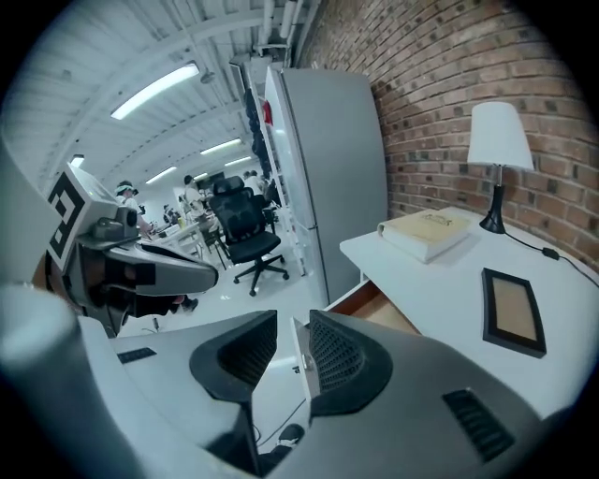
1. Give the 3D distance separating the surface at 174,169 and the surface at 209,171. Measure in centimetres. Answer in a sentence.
The Euclidean distance from the surface at 174,169 to the surface at 209,171 measures 116.8 cm.
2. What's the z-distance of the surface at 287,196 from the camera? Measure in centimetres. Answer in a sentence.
Seen from the camera, the surface at 287,196 lies at a depth of 107.8 cm.
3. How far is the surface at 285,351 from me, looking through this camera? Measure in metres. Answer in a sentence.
The surface at 285,351 lies at roughly 0.799 m from the camera.
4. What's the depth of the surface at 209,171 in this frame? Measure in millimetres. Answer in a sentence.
The surface at 209,171 lies at roughly 3580 mm from the camera.
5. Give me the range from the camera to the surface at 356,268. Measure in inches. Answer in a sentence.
The range from the camera to the surface at 356,268 is 35.9 in.
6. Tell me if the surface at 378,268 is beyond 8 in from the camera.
yes
